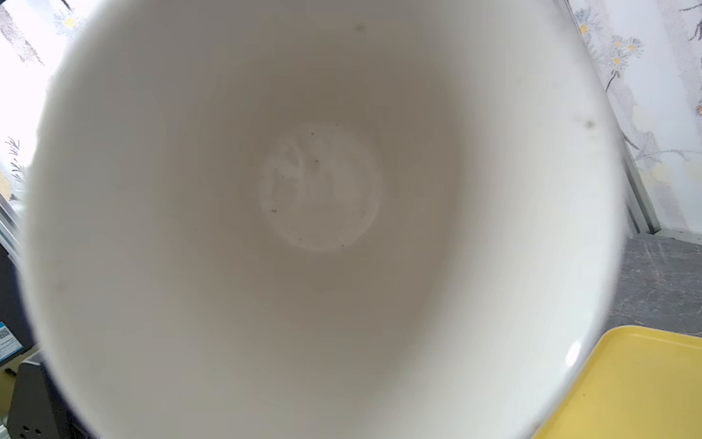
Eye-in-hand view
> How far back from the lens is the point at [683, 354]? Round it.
41cm
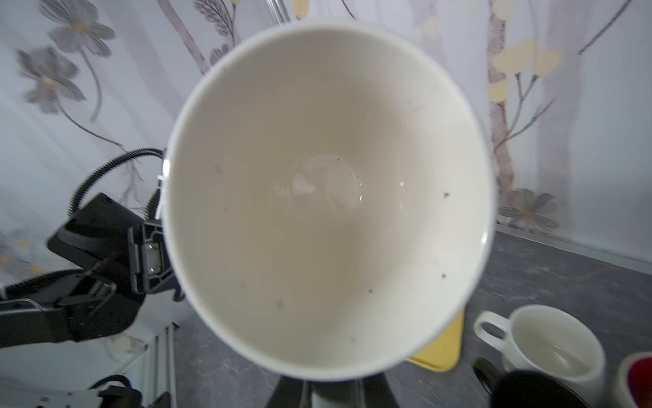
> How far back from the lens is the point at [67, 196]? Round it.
52cm
